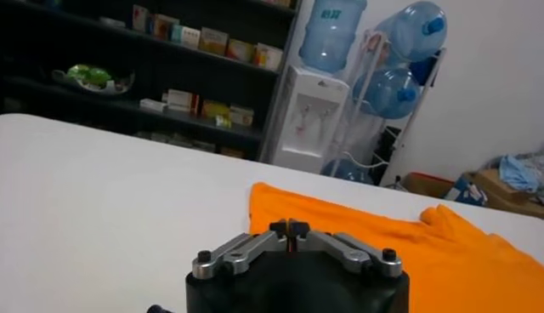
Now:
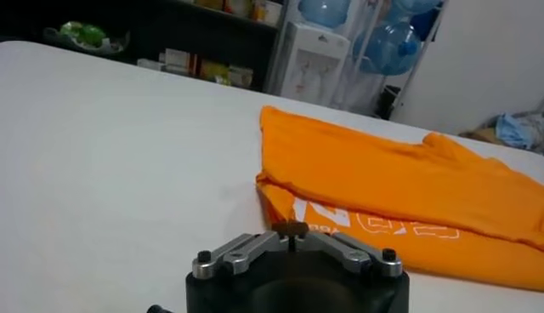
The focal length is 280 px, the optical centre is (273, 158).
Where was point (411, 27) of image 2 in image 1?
[410, 73]
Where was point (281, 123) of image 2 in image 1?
[270, 205]
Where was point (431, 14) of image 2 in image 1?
[429, 61]
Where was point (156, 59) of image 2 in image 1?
[159, 98]
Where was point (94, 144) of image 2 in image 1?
[63, 253]
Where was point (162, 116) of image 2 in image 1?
[144, 205]
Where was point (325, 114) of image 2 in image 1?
[318, 185]
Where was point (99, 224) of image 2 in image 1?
out of view
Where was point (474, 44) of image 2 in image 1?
[473, 87]
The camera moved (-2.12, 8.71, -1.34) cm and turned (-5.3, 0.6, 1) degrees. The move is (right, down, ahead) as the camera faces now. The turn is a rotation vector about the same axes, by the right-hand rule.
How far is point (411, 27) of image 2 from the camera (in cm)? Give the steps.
Same point in image 1: (410, 73)
Lens distortion: small
With the camera's turn undone = (410, 73) rotated by (5.3, -0.6, -1) degrees = (409, 42)
Disparity in y = 42 - 27 = 15 px
Pixels from centre = 42 - 158 = -116 px
Depth = (focal length * move down - pixels from centre * move ahead) / disparity = (280 * 8.71 - (-116) * (-1.34)) / 15 = (2438.8 - 155.44) / 15 = 2283.36 / 15 = 152.2 cm
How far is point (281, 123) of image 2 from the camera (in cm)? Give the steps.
Same point in image 1: (270, 205)
Lens distortion: small
With the camera's turn undone = (270, 205) rotated by (5.3, -0.6, -1) degrees = (268, 179)
Disparity in y = 179 - 123 = 56 px
Pixels from centre = 179 - 158 = 21 px
Depth = (focal length * move down - pixels from centre * move ahead) / disparity = (280 * 8.71 - 21 * (-1.34)) / 56 = (2438.8 - (-28.14)) / 56 = 2466.94 / 56 = 44.1 cm
